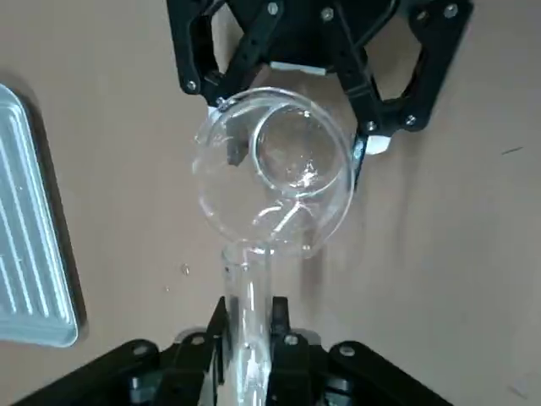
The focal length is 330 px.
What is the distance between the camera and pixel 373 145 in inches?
6.59

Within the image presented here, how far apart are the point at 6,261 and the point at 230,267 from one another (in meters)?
0.32

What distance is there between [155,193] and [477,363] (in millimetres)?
304

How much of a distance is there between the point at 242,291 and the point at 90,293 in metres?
0.27

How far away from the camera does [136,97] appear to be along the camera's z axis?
9.91 inches

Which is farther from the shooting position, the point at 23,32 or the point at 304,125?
the point at 23,32

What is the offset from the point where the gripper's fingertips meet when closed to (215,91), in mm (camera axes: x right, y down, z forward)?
(-22, -114, 22)

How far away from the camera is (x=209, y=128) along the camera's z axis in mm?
158

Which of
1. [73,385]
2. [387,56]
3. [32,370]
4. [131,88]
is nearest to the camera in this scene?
[73,385]

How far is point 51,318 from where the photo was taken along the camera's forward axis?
1.111 feet

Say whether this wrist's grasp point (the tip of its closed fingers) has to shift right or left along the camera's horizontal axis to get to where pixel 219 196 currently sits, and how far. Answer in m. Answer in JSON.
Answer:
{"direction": "left", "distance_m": 0.019}

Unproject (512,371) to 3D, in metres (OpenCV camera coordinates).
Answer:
(0.198, 0.135, 0.268)

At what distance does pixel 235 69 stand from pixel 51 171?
217mm

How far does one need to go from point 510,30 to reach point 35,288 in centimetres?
44.7

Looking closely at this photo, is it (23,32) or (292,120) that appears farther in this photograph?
(23,32)

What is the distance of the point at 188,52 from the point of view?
6.60 inches

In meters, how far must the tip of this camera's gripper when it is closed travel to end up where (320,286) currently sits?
0.13

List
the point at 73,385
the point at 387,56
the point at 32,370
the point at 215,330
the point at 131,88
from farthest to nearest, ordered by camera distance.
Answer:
1. the point at 32,370
2. the point at 131,88
3. the point at 387,56
4. the point at 215,330
5. the point at 73,385

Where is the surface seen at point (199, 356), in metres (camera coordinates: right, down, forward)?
(-0.022, 0.046, 0.100)

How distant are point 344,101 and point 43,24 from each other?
0.766 feet

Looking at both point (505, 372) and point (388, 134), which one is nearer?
point (388, 134)

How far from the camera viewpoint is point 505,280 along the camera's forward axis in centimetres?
24.5

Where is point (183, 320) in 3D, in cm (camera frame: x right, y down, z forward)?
(-8.5, 10.8, 31.3)

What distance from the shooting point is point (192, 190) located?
26.8 centimetres

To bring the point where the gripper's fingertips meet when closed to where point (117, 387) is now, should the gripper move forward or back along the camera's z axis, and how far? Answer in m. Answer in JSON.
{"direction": "back", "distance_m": 0.062}

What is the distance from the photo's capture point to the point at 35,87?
265 millimetres

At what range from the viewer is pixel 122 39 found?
240 millimetres
